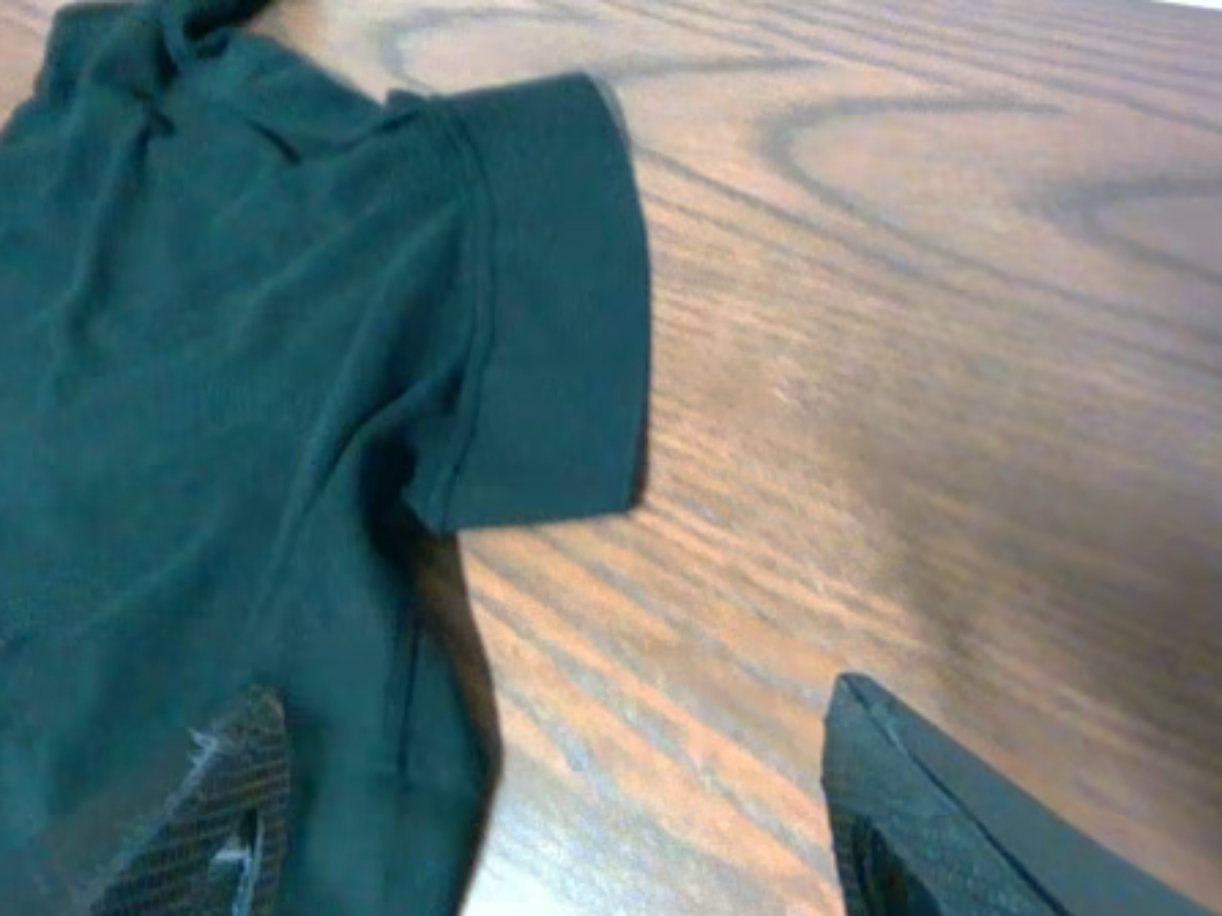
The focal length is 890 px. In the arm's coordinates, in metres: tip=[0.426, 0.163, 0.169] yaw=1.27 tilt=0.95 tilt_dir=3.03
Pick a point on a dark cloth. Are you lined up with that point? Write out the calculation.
Dark cloth: at (184, 348)
Where the gripper would land if lowered vertically: (709, 851)
Offset right in the image: about -0.206 m
Offset up in the image: about 0.194 m
Image right, in the arm's axes = (cos(yaw), sin(yaw)) = (cos(1.27), sin(1.27)) = (0.296, 0.955)
Image up, in the arm's axes = (-sin(yaw), cos(yaw)) = (-0.955, 0.296)
Move = offset right * image right + offset up * image up = -0.206 * (0.296, 0.955) + 0.194 * (-0.955, 0.296) = (-0.246, -0.139) m
Target = tip + move = (0.426, 0.163) + (-0.246, -0.139) = (0.180, 0.024) m
Length of the move = sqrt((-0.246)^2 + (-0.139)^2) = 0.283 m
Lined up (within 0.02 m)? 0.283 >= 0.02, so no
